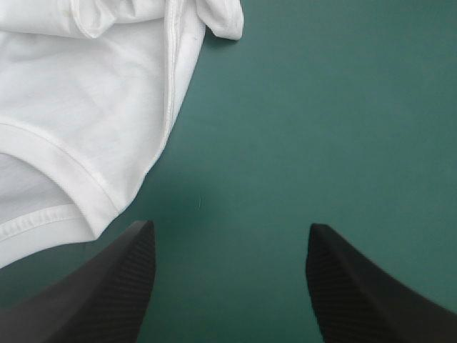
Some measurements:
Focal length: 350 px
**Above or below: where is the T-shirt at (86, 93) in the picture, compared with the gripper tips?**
above

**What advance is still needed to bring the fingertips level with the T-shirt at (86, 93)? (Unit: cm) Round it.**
15 centimetres

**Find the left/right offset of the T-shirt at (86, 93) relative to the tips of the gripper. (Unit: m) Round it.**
left 0.10 metres

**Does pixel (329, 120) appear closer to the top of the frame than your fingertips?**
yes

